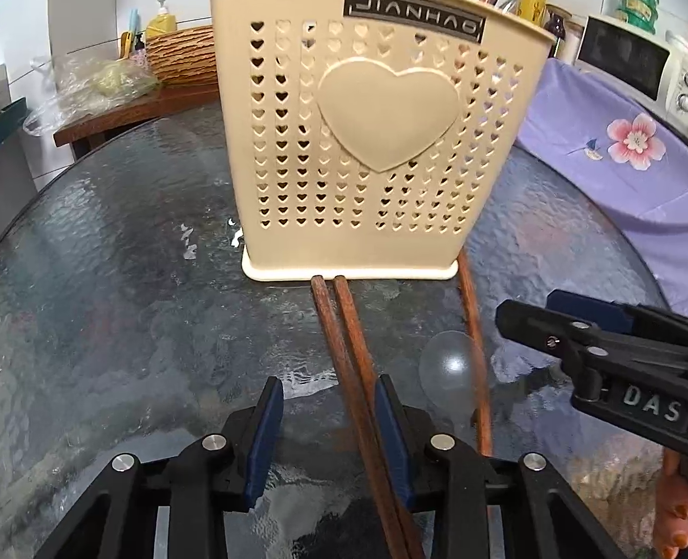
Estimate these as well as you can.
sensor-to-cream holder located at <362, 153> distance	124 millimetres.
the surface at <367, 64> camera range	95 millimetres.
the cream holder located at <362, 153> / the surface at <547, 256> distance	206 millimetres.
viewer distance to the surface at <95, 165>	283 millimetres.
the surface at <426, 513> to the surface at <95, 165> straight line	460 millimetres.
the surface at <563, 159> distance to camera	519 millimetres.
